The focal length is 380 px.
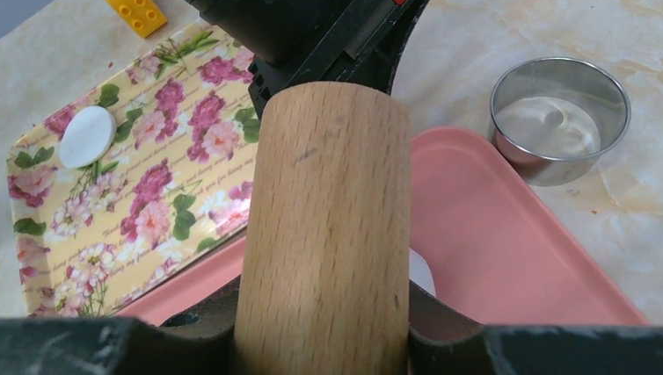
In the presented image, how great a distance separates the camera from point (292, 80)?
168 mm

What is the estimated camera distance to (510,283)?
8.24 inches

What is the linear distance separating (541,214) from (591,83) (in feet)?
0.276

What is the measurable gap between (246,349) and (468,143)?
0.716 feet

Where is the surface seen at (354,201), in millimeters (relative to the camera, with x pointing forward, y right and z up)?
(73, 4, -3)

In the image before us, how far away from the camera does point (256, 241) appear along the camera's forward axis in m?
0.076

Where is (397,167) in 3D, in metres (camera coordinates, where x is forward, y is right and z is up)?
(0.081, 0.014, 0.004)

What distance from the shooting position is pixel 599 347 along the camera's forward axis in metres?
0.031

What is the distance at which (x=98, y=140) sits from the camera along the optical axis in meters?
0.335

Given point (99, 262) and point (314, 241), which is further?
point (99, 262)

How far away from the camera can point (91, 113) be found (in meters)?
0.350

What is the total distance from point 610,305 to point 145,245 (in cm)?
29.9

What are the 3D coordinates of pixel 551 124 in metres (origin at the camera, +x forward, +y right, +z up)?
(0.242, 0.142, 0.041)

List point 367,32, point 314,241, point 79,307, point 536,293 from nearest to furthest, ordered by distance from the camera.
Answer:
point 314,241 < point 367,32 < point 536,293 < point 79,307

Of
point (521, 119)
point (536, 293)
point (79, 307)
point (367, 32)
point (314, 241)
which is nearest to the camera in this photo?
point (314, 241)

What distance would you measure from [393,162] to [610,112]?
204mm

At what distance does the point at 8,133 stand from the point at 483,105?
45.2 cm

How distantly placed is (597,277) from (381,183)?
185 millimetres

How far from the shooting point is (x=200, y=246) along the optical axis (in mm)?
271

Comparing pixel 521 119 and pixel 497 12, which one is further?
pixel 497 12

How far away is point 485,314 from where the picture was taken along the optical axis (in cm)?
20.6

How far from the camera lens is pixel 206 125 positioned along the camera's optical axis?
314 millimetres

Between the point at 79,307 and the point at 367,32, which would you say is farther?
the point at 79,307
